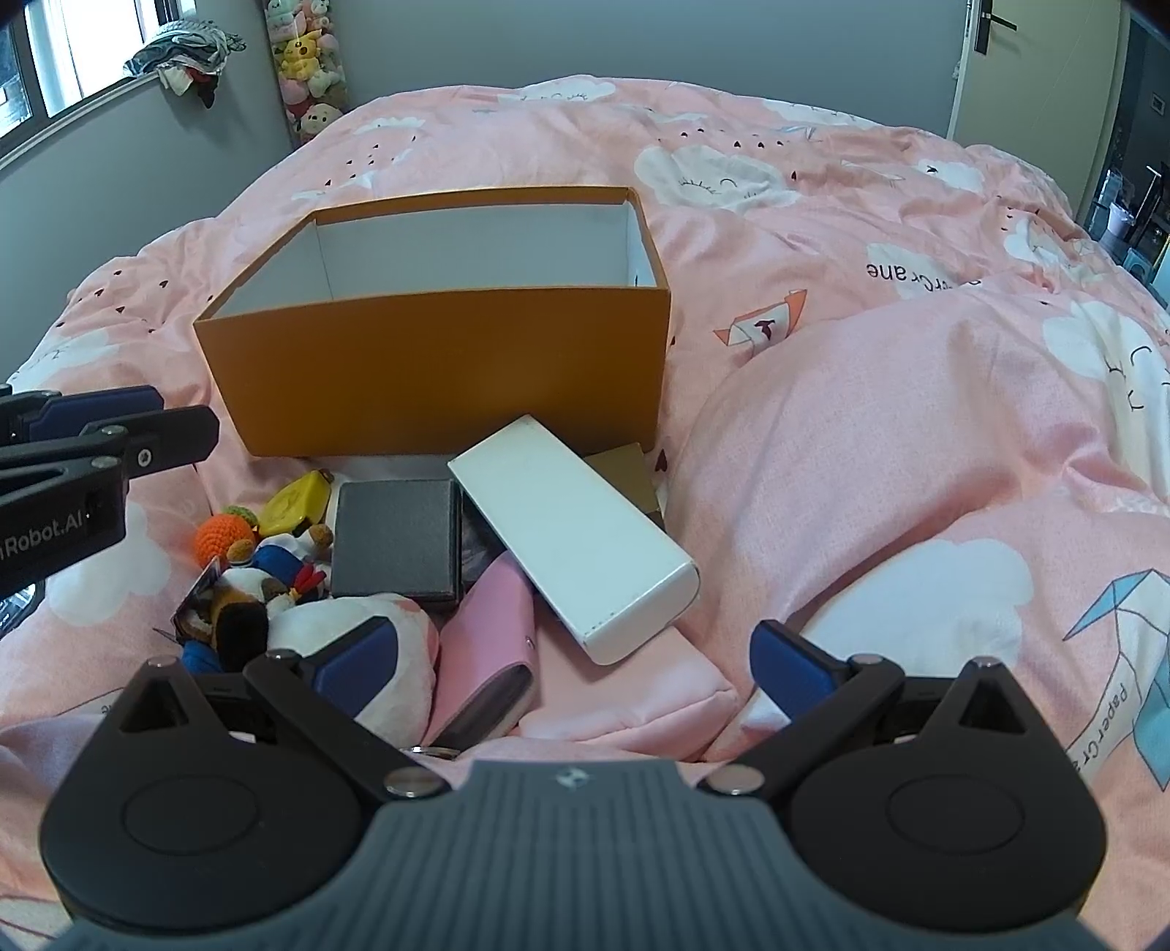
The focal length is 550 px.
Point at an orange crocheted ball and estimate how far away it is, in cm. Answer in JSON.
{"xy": [224, 535], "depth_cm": 28.7}
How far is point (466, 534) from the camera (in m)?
0.32
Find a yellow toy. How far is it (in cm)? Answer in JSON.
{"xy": [297, 502], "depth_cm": 33.4}
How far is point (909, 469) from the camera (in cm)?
22.5
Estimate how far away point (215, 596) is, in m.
0.22
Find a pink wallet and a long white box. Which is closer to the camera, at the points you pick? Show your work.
Pink wallet: pixel (491, 666), depth ≈ 22.9 cm
Long white box: pixel (578, 535), depth ≈ 25.9 cm
Depths: 22.9 < 25.9
Closer: pink wallet
